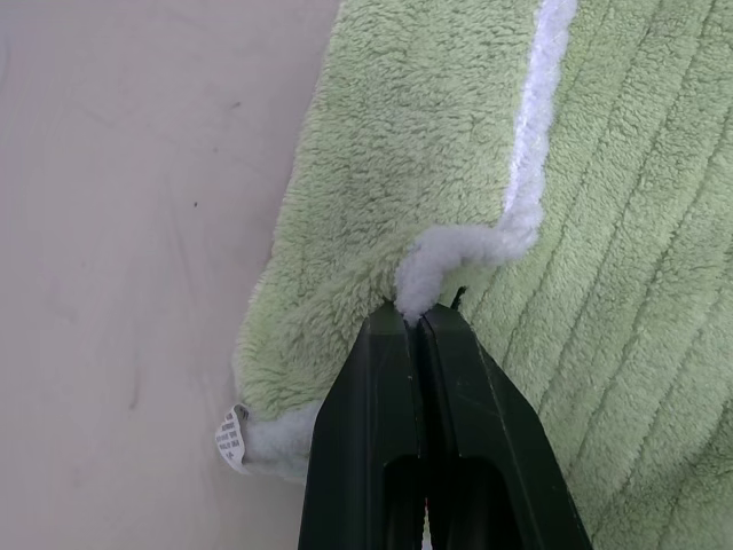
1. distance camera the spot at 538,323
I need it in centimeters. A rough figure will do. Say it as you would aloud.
Ten centimetres.
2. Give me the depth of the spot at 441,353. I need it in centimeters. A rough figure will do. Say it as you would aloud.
Seven centimetres.
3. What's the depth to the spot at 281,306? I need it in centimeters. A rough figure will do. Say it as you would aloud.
Eleven centimetres.
